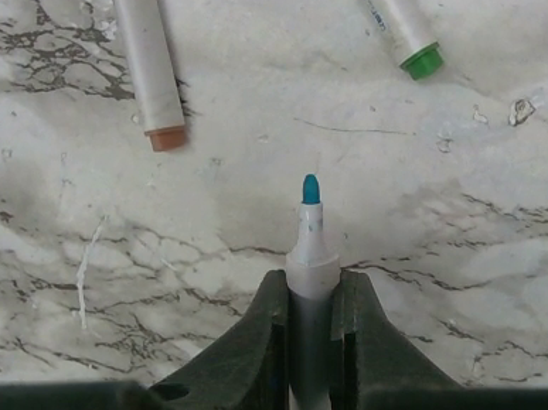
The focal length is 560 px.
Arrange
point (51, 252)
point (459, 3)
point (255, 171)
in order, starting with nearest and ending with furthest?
1. point (459, 3)
2. point (255, 171)
3. point (51, 252)

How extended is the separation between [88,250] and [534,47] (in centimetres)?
16.0

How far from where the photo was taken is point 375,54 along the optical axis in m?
0.168

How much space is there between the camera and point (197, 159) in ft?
0.610

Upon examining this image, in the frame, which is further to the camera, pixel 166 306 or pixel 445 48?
pixel 166 306

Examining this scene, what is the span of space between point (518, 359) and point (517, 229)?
0.146ft

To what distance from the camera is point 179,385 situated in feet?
0.256

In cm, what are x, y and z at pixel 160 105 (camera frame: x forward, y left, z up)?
(17.5, 3.4, 3.0)

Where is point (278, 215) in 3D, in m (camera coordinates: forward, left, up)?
(0.184, -0.002, -0.004)

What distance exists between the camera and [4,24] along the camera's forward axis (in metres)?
0.192

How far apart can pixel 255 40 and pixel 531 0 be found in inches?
3.28

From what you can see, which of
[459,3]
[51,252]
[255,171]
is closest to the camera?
[459,3]

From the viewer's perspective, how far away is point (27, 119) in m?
0.197

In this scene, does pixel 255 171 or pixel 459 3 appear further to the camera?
pixel 255 171

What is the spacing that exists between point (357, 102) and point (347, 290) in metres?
0.070

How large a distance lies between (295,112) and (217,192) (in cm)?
3.7

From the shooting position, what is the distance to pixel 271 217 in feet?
0.605

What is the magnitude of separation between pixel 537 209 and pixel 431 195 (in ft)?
0.109

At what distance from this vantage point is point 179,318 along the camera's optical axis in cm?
19.8

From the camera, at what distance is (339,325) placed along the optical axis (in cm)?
10.1

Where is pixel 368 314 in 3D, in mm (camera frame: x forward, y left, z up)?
(107, -19, -21)

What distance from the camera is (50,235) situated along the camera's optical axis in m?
0.203
